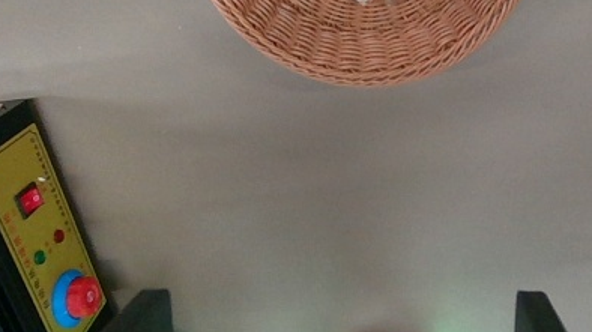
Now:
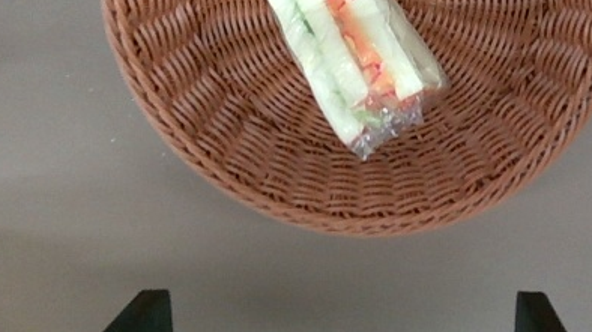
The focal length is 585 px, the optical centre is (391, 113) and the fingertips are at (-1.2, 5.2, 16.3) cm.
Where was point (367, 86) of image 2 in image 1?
out of view
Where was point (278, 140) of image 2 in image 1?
[302, 21]
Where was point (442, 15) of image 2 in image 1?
out of view
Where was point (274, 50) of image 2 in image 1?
out of view
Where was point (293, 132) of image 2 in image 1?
[313, 16]
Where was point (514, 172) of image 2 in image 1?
[471, 35]
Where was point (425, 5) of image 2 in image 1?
out of view
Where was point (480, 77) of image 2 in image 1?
out of view
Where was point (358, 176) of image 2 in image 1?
[361, 46]
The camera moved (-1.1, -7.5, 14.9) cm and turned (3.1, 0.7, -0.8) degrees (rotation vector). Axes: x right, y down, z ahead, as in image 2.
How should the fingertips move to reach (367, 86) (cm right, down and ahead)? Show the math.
In image 1: out of view, so can't triangulate
Estimated depth ≈ 26.7 cm
Right of the camera = (x - centre x) × depth / focal length = (367 - 391) × 26.7 / 585 = -1.1 cm
Down from the camera = (y - centre y) × depth / focal length = (86 - 113) × 26.7 / 585 = -1.2 cm
From the fingertips = (right, down, depth) - fingertips = (-1.1, -1.2, 26.7) - (-1.2, 5.2, 16.3) = (0.1, -6.4, 10.4) cm
Between the fingers? no
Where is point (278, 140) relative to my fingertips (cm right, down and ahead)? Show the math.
In image 1: (302, 21)
Lens distortion: small
Corrected for the turn = (302, 21) rotated by (-3.1, -0.7, 0.8) degrees = (296, 52)
Parallax in y = 52 - 140 = -88 px
Pixels from centre = 52 - 113 = -61 px
Depth = (focal length × move down - pixels from centre × move ahead) / parallax = (585 × (-7.5) - (-61) × 14.9) / (-88) = (-4387.5 - (-908.9)) / (-88) = -3478.6 / (-88) = 39.5 cm
Right of the camera = (x - centre x) × depth / focal length = (278 - 391) × 39.5 / 585 = -7.6 cm
Down from the camera = (y - centre y) × depth / focal length = (140 - 113) × 39.5 / 585 = 1.8 cm
From the fingertips = (right, down, depth) - fingertips = (-7.6, 1.8, 39.5) - (-1.2, 5.2, 16.3) = (-6.4, -3.4, 23.2) cm
Between the fingers? no
